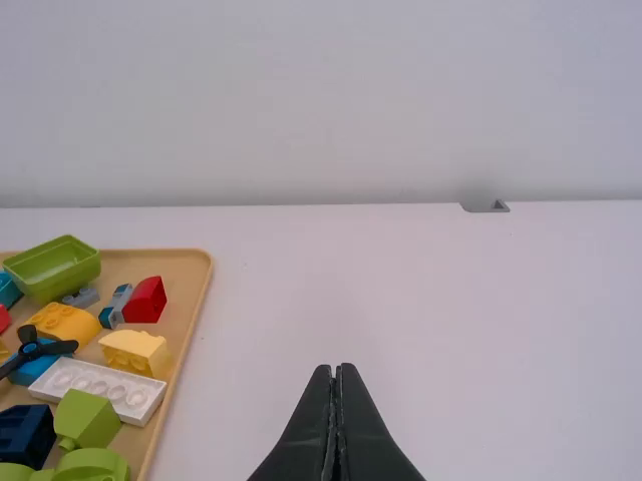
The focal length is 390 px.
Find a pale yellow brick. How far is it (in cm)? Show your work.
Position in the image: (138, 353)
Edges: (100, 343), (168, 358)
Span in pixels = √((168 − 100)² + (358 − 343)²) = 70 px
Actual span ≈ 5.3 cm
Depth = focal length × actual span / span in pixels = 390 × 5.3 / 70 = 29.5 cm
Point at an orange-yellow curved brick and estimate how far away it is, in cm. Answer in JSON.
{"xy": [66, 323], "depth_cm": 33.4}
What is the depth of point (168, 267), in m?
0.433
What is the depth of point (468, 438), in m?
0.274
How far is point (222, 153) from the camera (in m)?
0.549
